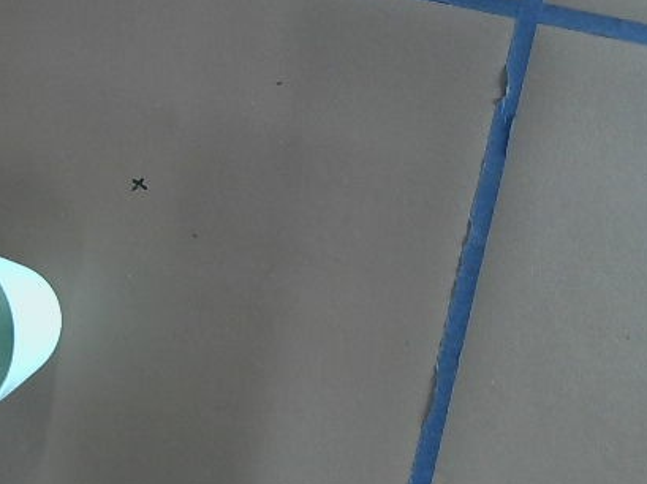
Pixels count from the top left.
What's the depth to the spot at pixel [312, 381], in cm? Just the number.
35.2
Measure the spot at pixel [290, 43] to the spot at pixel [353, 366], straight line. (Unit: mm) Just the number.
159
